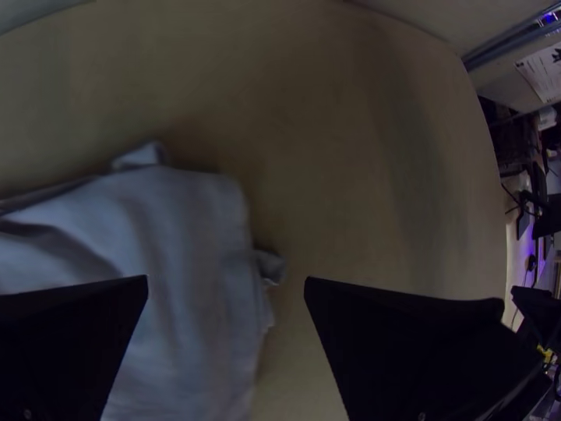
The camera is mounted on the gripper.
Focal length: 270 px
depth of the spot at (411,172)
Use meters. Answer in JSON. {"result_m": 0.317}
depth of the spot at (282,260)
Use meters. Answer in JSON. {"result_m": 0.231}
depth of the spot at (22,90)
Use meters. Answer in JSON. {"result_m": 0.148}
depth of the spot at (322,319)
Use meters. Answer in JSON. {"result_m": 0.093}
